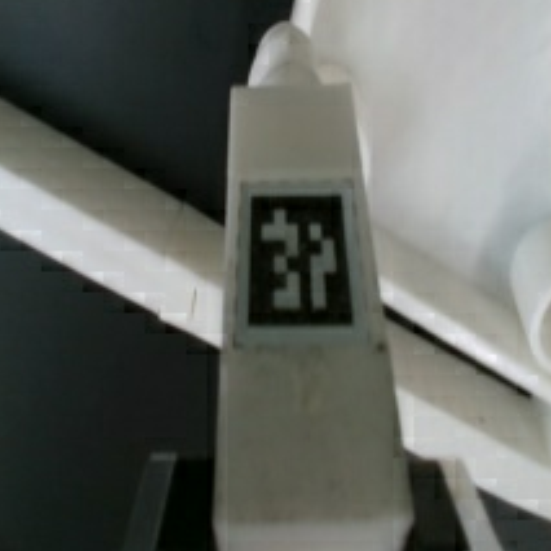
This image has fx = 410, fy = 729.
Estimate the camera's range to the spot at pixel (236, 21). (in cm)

It's roughly 18 centimetres from the lens.

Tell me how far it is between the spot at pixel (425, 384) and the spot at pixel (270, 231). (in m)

It's about 0.16 metres.

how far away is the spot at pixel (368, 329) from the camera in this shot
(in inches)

Close to 3 inches.

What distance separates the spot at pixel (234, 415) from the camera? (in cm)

Its depth is about 7 centimetres.

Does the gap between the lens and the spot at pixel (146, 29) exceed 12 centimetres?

Yes

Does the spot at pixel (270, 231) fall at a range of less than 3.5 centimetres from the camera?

No

